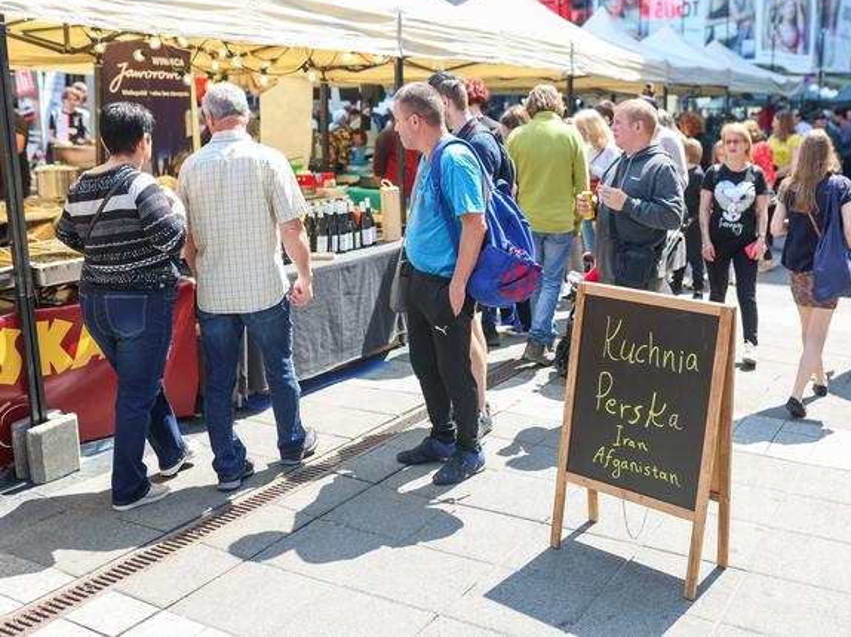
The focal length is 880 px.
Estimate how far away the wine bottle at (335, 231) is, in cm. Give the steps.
Opposite edges: (333, 203), (335, 253)
True size ≈ 32.5 cm
Size in pixels = sqrt((335 - 333)^2 + (253 - 203)^2) = 50 px
Depth = focal length * true size / size in pixels = 880 * 32.5 / 50 = 572.0 cm
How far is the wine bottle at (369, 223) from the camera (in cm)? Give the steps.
Opposite edges: (367, 200), (369, 246)
True size ≈ 31.4 cm
Size in pixels = sqrt((369 - 367)^2 + (246 - 200)^2) = 46 px
Depth = focal length * true size / size in pixels = 880 * 31.4 / 46 = 600.7 cm
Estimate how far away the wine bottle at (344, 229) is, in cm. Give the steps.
Opposite edges: (343, 200), (345, 252)
True size ≈ 34.3 cm
Size in pixels = sqrt((345 - 343)^2 + (252 - 200)^2) = 52 px
Depth = focal length * true size / size in pixels = 880 * 34.3 / 52 = 580.5 cm
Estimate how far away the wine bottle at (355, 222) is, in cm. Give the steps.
Opposite edges: (353, 202), (357, 249)
True size ≈ 31.9 cm
Size in pixels = sqrt((357 - 353)^2 + (249 - 202)^2) = 47 px
Depth = focal length * true size / size in pixels = 880 * 31.9 / 47 = 597.3 cm
